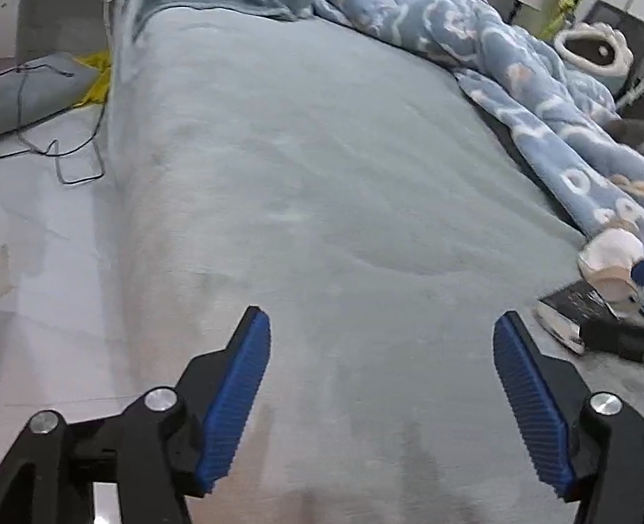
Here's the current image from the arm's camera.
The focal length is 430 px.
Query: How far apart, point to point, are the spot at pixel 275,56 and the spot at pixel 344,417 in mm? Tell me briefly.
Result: About 547 millimetres.
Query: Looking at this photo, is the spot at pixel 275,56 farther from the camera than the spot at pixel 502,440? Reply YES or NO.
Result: YES
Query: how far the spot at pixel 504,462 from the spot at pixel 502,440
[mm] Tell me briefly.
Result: Around 14 millimetres, point to point.
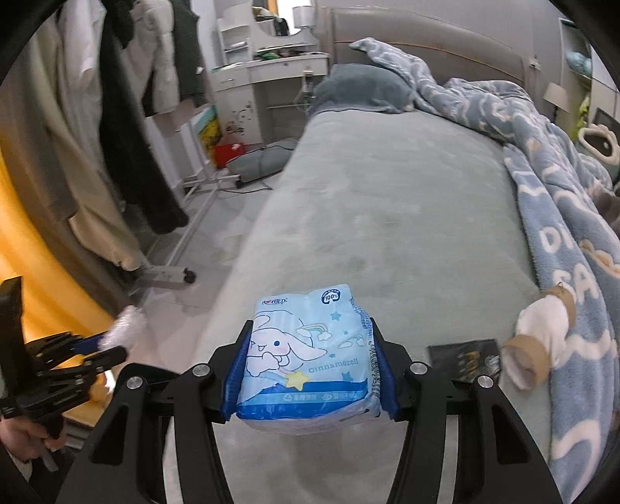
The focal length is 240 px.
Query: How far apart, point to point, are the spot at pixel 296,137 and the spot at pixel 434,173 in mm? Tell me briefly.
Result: About 1526 millimetres.
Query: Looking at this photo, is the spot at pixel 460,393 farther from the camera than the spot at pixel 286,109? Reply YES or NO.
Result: NO
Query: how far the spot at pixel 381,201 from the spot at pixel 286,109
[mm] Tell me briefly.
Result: Around 1579 millimetres, point to point.
